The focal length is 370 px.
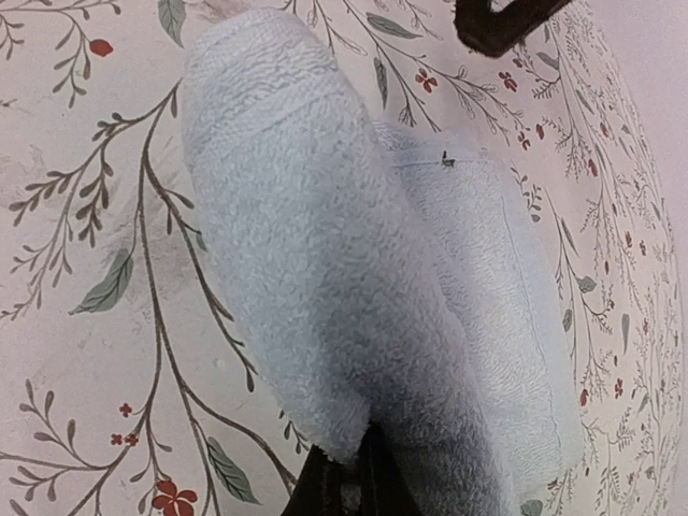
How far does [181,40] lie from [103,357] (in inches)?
4.72

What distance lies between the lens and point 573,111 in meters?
0.246

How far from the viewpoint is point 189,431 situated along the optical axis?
0.098 meters

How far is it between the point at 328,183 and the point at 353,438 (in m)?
0.056

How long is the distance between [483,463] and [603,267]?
20.9cm

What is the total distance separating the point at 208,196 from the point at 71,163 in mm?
63

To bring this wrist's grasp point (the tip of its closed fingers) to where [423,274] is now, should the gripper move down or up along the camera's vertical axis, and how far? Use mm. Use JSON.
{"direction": "up", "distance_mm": 48}

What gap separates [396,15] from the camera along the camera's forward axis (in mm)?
173

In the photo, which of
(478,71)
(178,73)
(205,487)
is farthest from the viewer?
(478,71)

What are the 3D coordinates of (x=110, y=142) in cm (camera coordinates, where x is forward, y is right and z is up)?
(10.2, -8.0, 3.8)

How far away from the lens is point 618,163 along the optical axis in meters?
0.273

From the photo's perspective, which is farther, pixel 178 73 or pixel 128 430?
pixel 178 73

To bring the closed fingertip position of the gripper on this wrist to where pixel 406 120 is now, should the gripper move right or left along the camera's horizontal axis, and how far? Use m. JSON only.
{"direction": "right", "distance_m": 0.027}

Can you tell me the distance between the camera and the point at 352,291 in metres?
0.074

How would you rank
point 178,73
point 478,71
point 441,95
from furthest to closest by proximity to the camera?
point 478,71 > point 441,95 > point 178,73

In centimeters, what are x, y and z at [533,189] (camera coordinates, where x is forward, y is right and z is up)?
(19.2, 10.9, 3.8)

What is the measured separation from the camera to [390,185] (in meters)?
0.079

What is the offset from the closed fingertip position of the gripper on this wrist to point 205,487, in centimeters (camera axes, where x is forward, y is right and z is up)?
(0.2, -4.6, -2.2)

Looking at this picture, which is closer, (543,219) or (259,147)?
(259,147)

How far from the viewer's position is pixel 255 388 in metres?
0.110

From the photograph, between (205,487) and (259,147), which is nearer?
(259,147)

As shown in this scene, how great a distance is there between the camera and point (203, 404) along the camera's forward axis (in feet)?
0.334

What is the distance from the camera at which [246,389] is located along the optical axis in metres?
0.109

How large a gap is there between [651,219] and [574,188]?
188mm

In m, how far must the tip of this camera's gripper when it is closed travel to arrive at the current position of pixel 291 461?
0.031

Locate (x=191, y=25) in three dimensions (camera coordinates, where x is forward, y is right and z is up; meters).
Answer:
(0.121, -0.063, 0.095)

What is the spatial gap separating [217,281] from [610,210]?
0.946 ft
